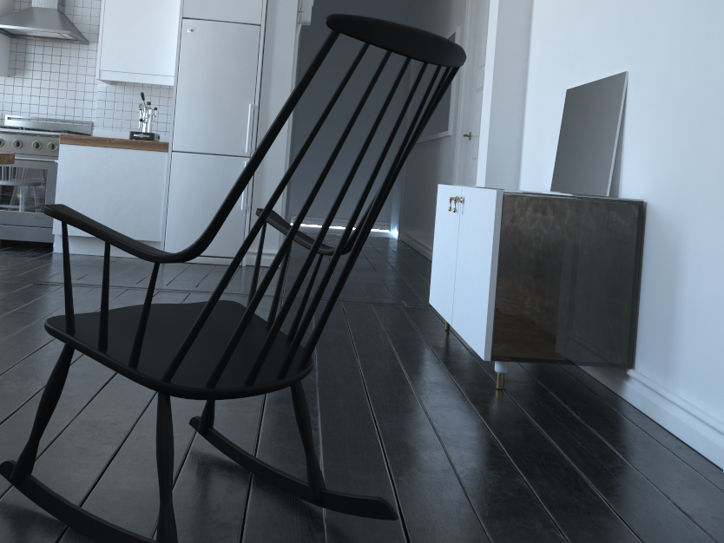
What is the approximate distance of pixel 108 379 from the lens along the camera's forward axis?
2.64 meters

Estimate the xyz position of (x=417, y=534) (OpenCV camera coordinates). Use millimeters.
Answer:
(119, 548, 1694)

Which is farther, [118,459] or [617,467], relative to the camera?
[617,467]

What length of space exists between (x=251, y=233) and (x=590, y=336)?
24.2 feet

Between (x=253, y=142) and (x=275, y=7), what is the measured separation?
1.05m

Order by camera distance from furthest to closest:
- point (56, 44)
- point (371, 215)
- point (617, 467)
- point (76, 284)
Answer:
point (56, 44) > point (76, 284) > point (617, 467) > point (371, 215)

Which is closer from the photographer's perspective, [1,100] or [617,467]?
[617,467]

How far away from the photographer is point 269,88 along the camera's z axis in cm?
567

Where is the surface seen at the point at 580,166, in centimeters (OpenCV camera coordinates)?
(96, -46, 332)

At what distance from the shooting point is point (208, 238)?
53.4 inches

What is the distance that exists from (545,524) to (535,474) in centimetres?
30

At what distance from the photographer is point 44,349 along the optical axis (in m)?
2.97

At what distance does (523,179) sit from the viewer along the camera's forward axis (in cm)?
432

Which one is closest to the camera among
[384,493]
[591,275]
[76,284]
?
[384,493]

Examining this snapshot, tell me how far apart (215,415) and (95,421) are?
1.11ft

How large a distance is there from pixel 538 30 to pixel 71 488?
134 inches

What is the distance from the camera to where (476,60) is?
19.5 feet

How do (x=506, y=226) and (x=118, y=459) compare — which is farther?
(x=506, y=226)

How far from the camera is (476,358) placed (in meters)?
3.35

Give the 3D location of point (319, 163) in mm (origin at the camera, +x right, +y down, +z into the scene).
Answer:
(-586, -1498, 10534)

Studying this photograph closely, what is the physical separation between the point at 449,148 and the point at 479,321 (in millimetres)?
3959

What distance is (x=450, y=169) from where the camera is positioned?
255 inches

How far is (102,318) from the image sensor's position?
1.53 meters
